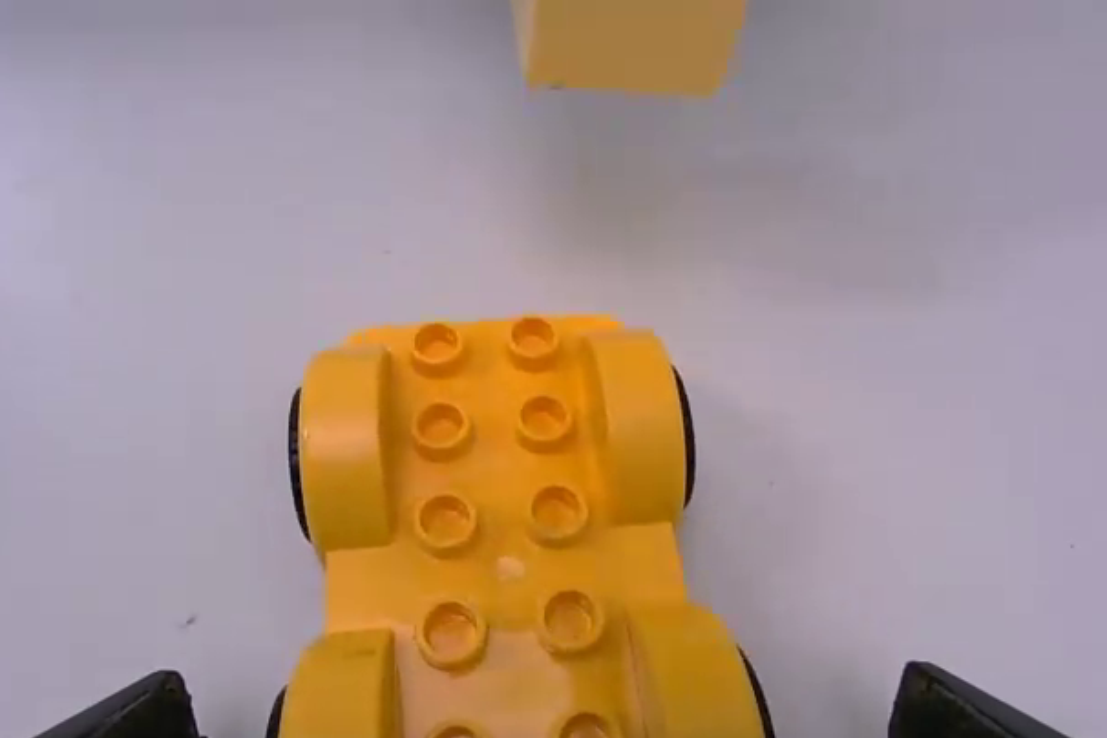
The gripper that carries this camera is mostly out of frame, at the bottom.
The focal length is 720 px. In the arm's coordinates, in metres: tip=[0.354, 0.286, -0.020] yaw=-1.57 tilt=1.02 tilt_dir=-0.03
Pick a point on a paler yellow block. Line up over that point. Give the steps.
Paler yellow block: pixel (669, 46)
Spot straight below the gripper: (544, 709)
Error right in the image ~ 0.018 m
Error up in the image ~ 0.091 m
Image right, in the arm's axes = (cos(yaw), sin(yaw)) = (cos(-1.57), sin(-1.57)) = (0.001, -1.000)
Image up, in the arm's axes = (-sin(yaw), cos(yaw)) = (1.000, 0.001)
Move = error right * image right + error up * image up = 0.018 * (0.001, -1.000) + 0.091 * (1.000, 0.001) = (0.091, -0.018) m
New position = tip + move = (0.354, 0.286) + (0.091, -0.018) = (0.445, 0.268) m
Length of the move = sqrt(0.091**2 + (-0.018)**2) = 0.093 m
Lined up already (within 0.02 m)? 0.093 >= 0.02, so no
